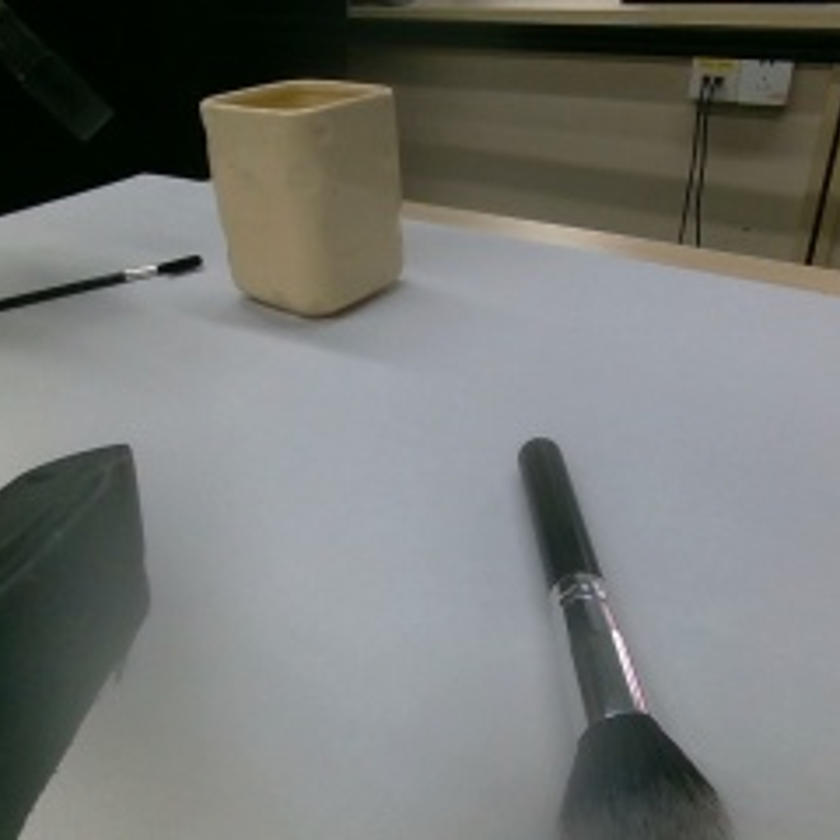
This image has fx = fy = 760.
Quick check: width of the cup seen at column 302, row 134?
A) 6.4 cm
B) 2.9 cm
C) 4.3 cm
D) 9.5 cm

D) 9.5 cm

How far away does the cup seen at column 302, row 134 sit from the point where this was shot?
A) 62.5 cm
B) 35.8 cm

B) 35.8 cm

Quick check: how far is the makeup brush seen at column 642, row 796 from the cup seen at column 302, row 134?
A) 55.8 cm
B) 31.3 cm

B) 31.3 cm

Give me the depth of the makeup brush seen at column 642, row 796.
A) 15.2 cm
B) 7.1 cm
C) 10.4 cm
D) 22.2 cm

A) 15.2 cm

